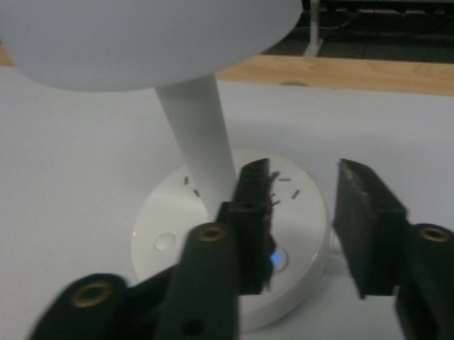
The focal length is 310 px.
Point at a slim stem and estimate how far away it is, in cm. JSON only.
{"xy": [195, 135], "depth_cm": 12.8}
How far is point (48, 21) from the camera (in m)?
0.067
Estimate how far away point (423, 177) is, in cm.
22.9
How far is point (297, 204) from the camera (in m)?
0.184
